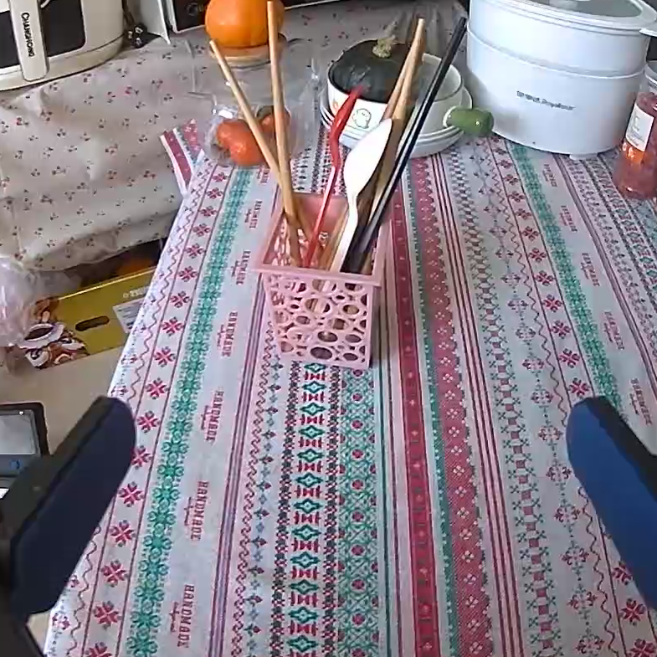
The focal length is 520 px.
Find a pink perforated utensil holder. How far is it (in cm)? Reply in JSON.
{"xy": [322, 314], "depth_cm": 32.4}
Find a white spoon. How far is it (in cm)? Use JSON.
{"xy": [360, 166], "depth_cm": 30.3}
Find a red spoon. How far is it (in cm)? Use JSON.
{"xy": [313, 246], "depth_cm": 34.7}
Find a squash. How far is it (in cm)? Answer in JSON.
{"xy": [234, 15], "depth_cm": 45.0}
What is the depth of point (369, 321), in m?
0.321
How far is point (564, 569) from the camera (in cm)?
24.3
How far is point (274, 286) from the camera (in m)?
0.312
